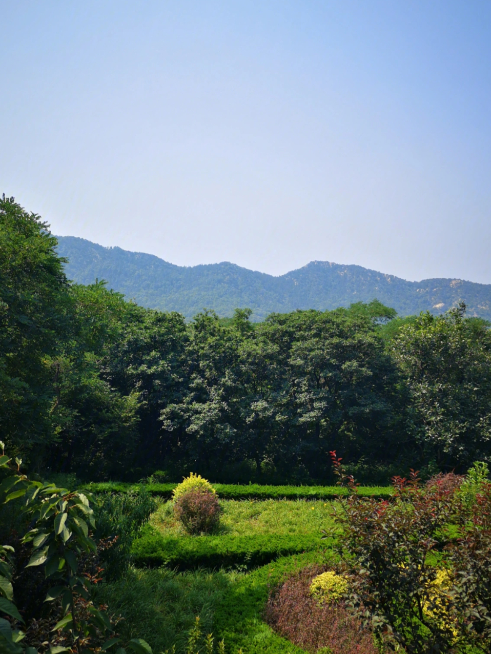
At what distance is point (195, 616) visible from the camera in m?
6.75

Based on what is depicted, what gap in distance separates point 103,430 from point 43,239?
31.3 ft

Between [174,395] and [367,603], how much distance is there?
17.4m

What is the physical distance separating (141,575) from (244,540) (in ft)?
8.58

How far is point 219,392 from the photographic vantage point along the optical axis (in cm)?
1955

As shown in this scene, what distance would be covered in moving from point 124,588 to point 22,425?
23.0ft

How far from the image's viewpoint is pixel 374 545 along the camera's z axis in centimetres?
426

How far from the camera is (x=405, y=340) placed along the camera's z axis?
20968mm

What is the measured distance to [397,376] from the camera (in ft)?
68.5

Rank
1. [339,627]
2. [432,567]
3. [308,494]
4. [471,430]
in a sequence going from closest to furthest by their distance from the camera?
[432,567] < [339,627] < [308,494] < [471,430]

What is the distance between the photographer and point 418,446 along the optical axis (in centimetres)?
2269

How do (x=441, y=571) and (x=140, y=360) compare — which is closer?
(x=441, y=571)

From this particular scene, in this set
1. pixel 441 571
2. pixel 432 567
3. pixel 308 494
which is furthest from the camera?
pixel 308 494

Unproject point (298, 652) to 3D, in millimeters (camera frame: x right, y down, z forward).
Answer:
(757, 4642, 5784)

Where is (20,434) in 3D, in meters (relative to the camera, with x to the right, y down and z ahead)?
(-6.58, 3.17, 12.23)

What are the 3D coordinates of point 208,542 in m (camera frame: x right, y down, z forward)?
(-0.85, 4.97, 9.44)

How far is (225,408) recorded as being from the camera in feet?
62.6

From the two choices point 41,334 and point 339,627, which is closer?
point 339,627

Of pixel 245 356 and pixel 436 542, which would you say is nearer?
pixel 436 542

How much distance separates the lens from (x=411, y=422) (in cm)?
1956

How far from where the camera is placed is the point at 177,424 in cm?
1985

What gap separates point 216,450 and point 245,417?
404 centimetres

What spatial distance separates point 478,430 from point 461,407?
47.4 inches
